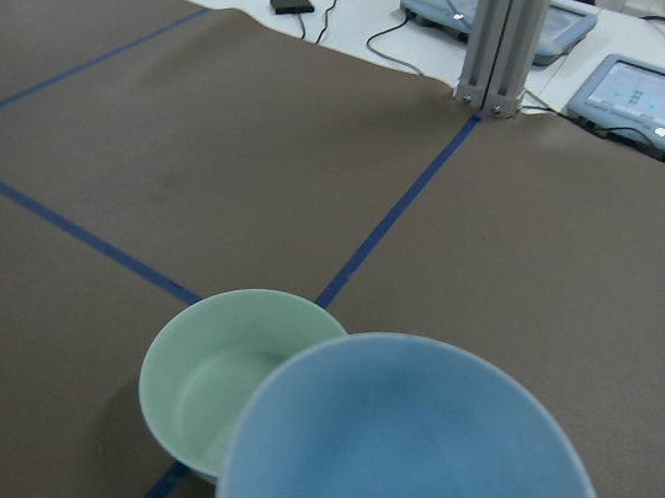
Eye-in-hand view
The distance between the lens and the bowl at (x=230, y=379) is 36.1 centimeters.
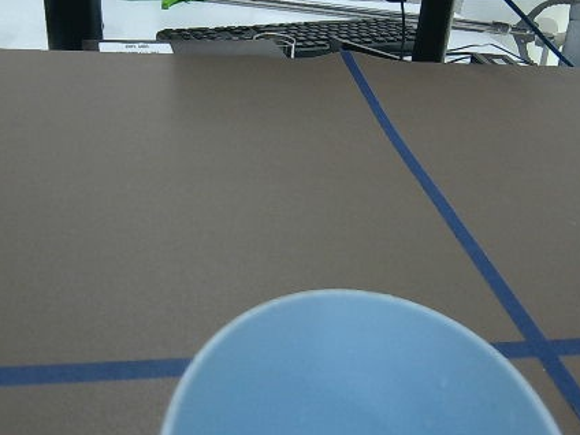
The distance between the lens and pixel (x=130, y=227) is 34.2 centimeters.
